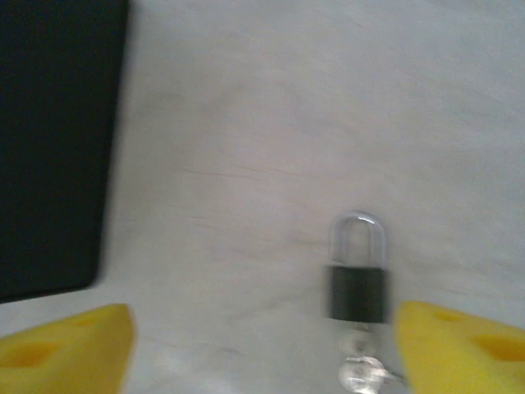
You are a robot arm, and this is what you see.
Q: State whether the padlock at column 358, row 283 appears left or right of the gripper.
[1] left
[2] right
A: 2
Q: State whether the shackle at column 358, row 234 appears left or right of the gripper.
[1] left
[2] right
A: 2
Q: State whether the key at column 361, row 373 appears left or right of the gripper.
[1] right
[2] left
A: 1
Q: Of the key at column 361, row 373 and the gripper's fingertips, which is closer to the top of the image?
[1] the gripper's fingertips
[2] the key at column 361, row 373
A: 1
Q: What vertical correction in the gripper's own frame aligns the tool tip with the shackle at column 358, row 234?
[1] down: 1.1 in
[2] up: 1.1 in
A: 1
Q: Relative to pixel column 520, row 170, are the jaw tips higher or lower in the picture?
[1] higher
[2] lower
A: 2
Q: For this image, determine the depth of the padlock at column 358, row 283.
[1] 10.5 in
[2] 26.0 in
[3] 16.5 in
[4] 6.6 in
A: 4
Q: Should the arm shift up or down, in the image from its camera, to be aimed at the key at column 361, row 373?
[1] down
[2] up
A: 1
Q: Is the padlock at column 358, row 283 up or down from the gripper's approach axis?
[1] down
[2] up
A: 1
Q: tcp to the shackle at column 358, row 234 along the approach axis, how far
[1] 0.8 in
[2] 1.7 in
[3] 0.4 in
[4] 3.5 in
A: 4
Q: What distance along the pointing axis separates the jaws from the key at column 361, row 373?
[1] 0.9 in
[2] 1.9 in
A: 2
